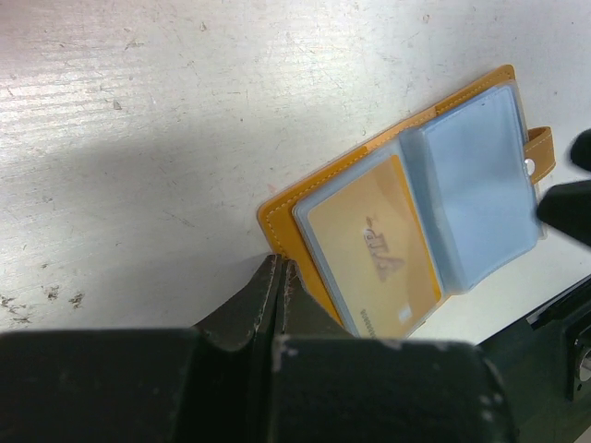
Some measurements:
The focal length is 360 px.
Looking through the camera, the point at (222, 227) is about 139 millimeters away.
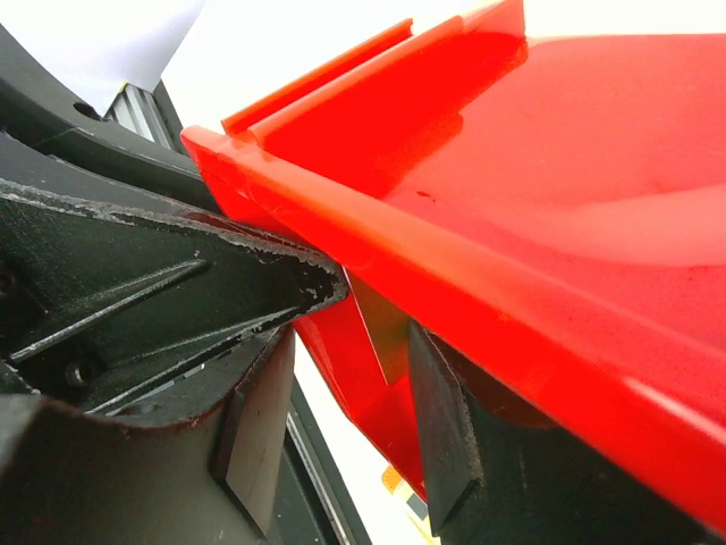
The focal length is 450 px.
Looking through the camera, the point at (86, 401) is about 115 millimeters away.
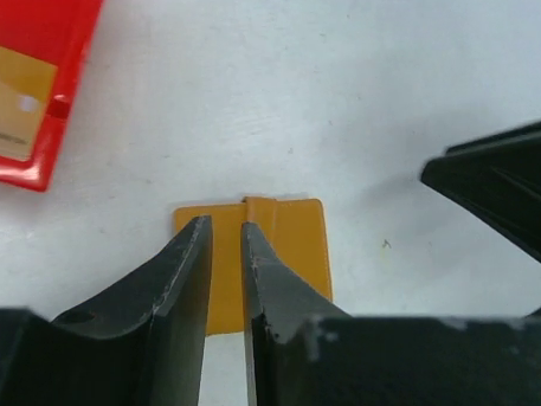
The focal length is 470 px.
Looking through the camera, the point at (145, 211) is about 276 millimeters away.
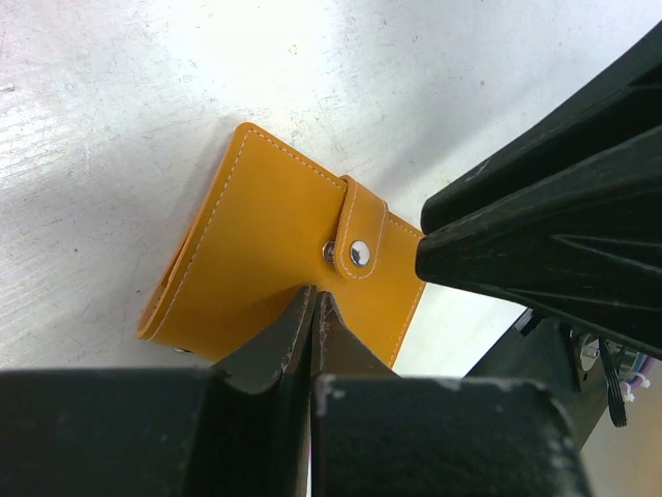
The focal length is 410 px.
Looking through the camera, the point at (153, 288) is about 134 millimeters away.
